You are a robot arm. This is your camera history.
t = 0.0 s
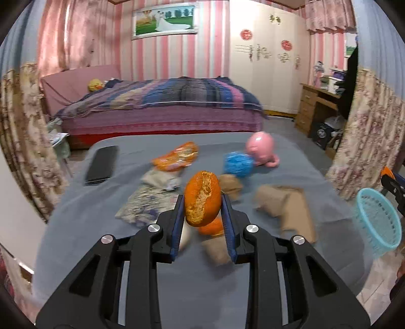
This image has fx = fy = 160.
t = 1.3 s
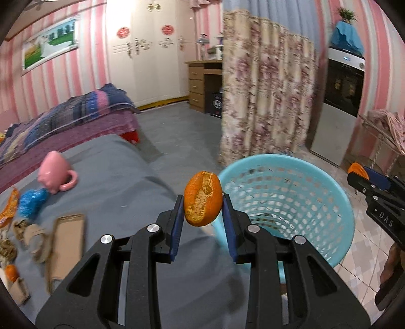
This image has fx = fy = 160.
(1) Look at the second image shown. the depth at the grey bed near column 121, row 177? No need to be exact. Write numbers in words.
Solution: twenty-six centimetres
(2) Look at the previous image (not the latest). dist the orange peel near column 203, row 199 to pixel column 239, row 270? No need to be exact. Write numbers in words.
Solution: sixteen centimetres
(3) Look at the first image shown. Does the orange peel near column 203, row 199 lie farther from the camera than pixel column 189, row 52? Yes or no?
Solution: no
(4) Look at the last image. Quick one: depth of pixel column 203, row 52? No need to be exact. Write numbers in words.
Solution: two hundred eight centimetres
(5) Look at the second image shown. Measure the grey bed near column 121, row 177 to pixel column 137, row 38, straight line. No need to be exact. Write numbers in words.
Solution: two hundred fifty-six centimetres
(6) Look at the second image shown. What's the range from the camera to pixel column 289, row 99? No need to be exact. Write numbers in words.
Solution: eighty-seven centimetres
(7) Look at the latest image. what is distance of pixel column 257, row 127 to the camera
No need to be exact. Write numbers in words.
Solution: eighty-three centimetres
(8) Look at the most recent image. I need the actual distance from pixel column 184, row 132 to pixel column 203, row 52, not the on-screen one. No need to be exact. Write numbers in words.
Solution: one hundred fifty-three centimetres
